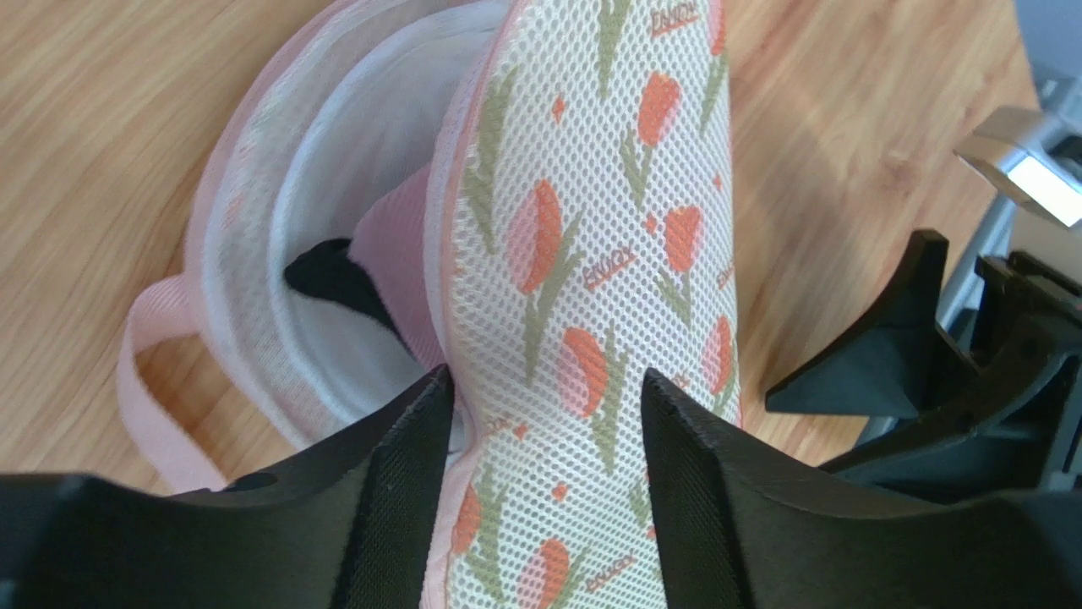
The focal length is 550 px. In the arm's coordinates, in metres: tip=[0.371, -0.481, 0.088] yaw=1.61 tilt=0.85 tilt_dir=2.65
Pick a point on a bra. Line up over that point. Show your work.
Bra: pixel (341, 273)
Spot straight below the gripper: (455, 332)
Gap right in the image ≈ -0.045 m
Gap up in the image ≈ 0.028 m
Image right, in the arm's axes = (cos(yaw), sin(yaw)) = (cos(1.61), sin(1.61)) = (-0.039, 0.999)
Image up, in the arm's axes = (-sin(yaw), cos(yaw)) = (-0.999, -0.039)
Move = gap right * image right + gap up * image up = -0.045 * (-0.039, 0.999) + 0.028 * (-0.999, -0.039) = (-0.026, -0.046) m
Target = tip + move = (0.371, -0.481) + (-0.026, -0.046) = (0.345, -0.527) m
Distance to move = sqrt((-0.026)^2 + (-0.046)^2) = 0.053 m
Already lined up (within 0.02 m)? 0.053 >= 0.02, so no
